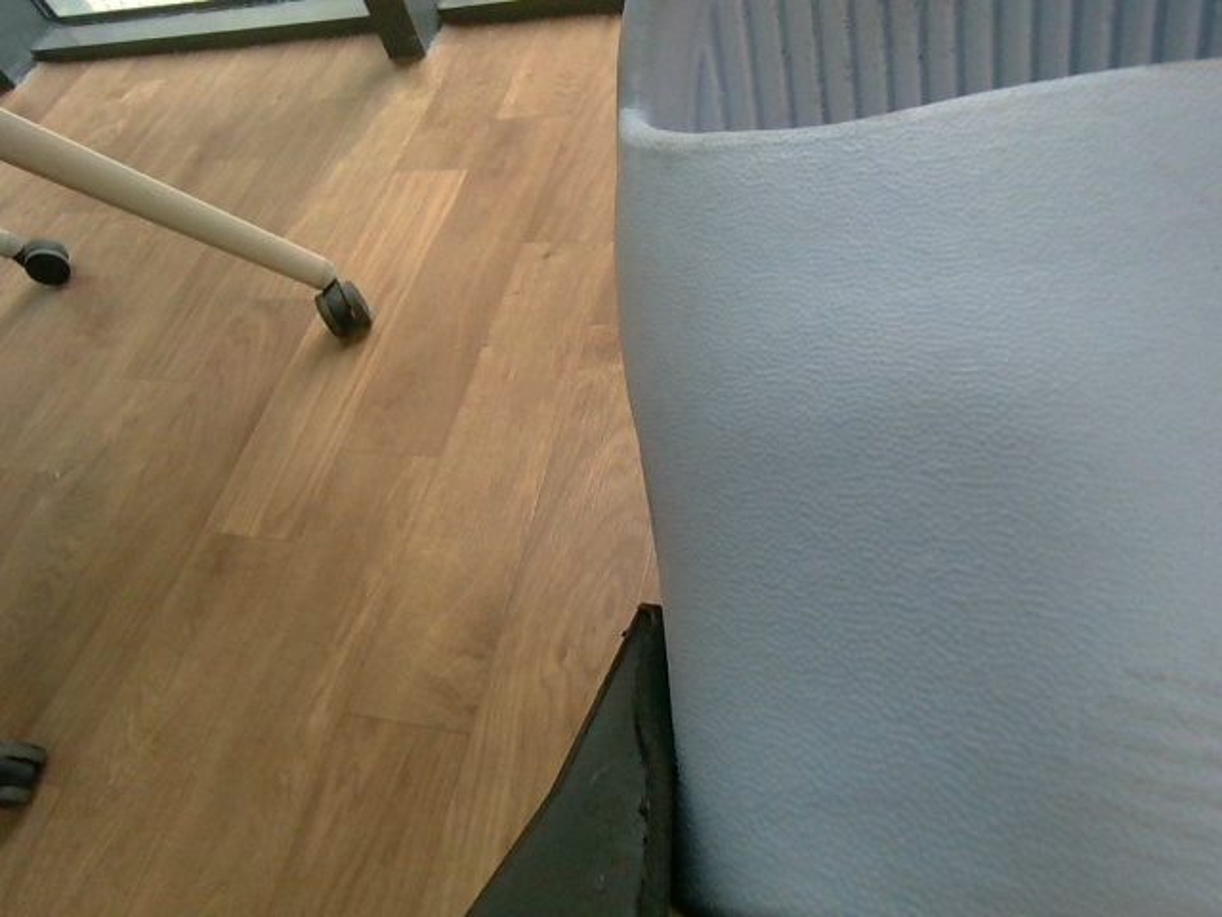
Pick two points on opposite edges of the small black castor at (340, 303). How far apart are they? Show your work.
Real size ~ 5.4 cm
Edges: (330, 282), (354, 330)
Size in the image = sqrt((354 - 330)**2 + (330 - 282)**2) = 54 px
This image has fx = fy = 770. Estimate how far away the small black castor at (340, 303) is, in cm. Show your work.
Distance = focal length * real size / size in the image = 770 * 5.4 / 54 = 77.0 cm
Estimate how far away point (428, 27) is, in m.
1.14
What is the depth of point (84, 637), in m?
0.68
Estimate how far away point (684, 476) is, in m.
0.07
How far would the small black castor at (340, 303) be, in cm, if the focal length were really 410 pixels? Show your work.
Distance = focal length * real size / size in the image = 410 * 5.4 / 54 = 41.0 cm
